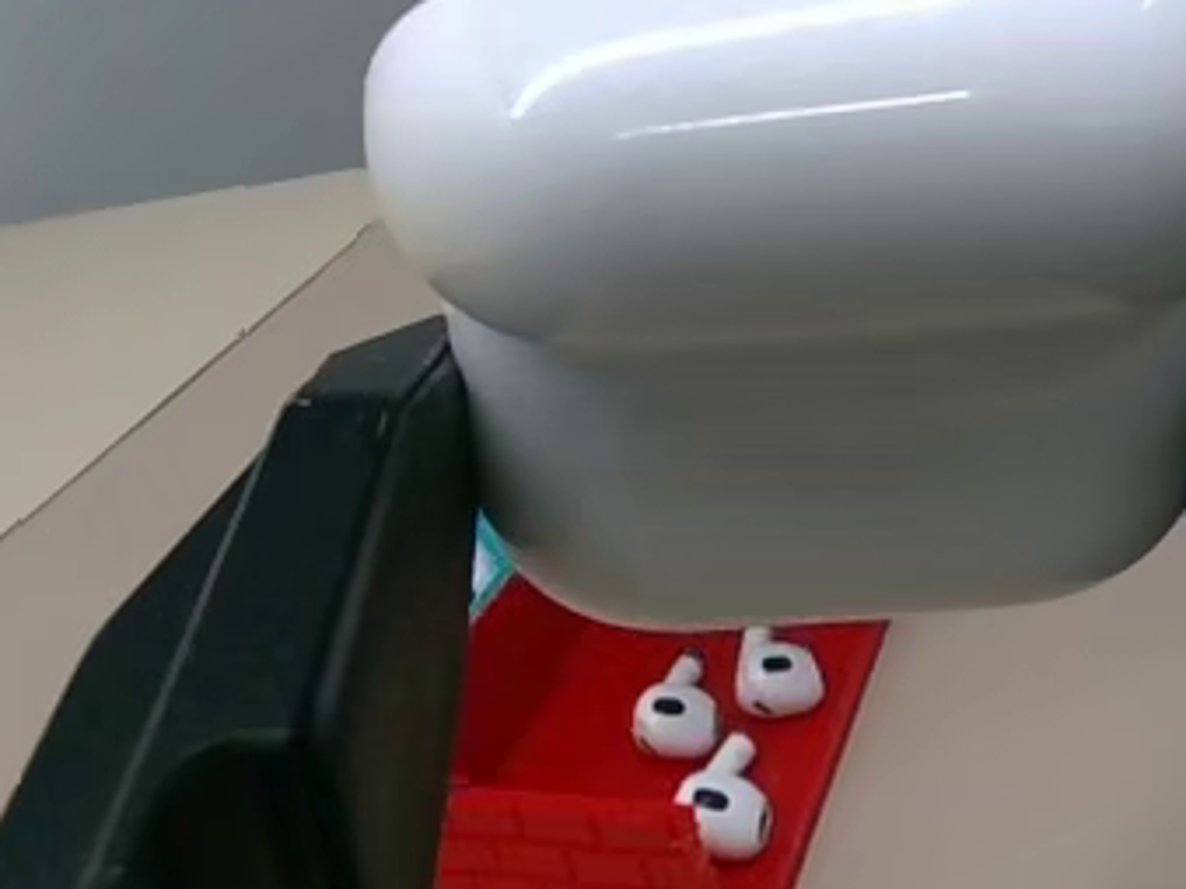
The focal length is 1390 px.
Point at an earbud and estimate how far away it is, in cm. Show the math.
Position in the image: (729, 803)
Edge pixels: (710, 763), (758, 848)
Size in pixels = √((758 − 710)² + (848 − 763)²) = 98 px
True size ≈ 1.7 cm
Distance from the camera = focal length × true size ÷ size in pixels = 1390 × 1.7 ÷ 98 = 24.1 cm
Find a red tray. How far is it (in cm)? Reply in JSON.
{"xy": [572, 848], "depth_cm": 21.8}
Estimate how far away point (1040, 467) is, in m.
0.086
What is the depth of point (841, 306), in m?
0.074
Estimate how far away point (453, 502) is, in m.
0.087
